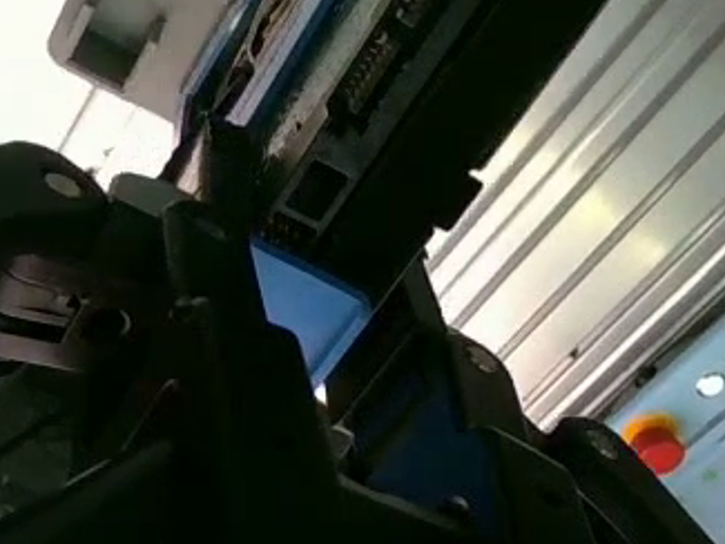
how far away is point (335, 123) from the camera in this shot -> around 12.4 cm
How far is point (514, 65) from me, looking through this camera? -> around 11.9 cm
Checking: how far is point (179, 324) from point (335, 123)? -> around 4.3 cm
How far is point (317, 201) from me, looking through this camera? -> around 12.7 cm
